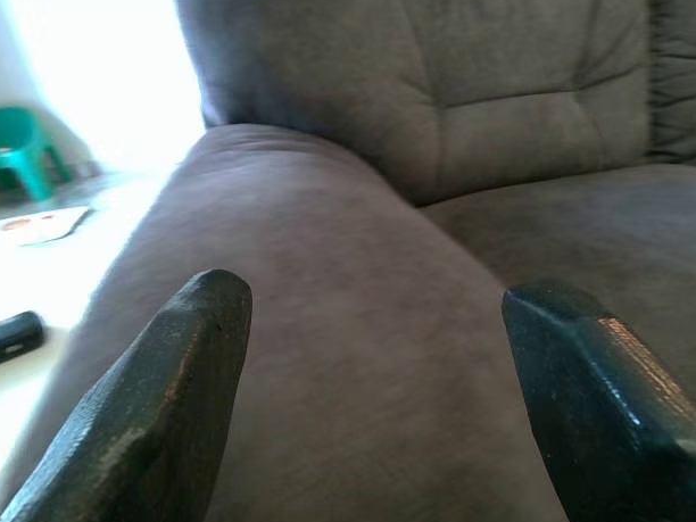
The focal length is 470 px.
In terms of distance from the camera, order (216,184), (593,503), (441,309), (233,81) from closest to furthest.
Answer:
(593,503)
(441,309)
(216,184)
(233,81)

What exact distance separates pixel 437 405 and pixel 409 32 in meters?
0.563

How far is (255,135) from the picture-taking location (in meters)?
0.537

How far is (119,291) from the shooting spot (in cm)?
22.6

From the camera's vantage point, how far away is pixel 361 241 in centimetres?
25.0

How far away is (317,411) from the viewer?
14.3cm

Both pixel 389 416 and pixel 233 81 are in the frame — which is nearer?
pixel 389 416

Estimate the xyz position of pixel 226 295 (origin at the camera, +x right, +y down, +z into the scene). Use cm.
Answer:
(-2.4, 0.7, 8.9)

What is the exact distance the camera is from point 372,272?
22.0 centimetres

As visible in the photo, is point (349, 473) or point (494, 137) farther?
point (494, 137)

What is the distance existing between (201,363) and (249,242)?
0.567 ft

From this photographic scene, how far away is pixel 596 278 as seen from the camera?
15.73 inches

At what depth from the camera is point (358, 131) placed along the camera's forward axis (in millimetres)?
591

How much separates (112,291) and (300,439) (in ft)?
0.479

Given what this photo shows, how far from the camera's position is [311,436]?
137 millimetres

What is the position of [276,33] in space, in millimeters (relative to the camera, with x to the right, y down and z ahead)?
(-88, -280, 562)

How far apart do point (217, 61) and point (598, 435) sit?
0.616m

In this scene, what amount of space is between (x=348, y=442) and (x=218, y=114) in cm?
56.6

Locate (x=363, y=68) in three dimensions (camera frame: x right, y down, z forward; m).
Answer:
(0.019, -0.244, 0.581)

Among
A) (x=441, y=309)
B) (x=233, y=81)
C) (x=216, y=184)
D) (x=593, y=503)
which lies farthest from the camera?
(x=233, y=81)

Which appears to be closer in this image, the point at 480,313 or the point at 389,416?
the point at 389,416

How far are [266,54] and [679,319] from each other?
1.673ft

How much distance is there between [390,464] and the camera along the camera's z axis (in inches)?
5.29
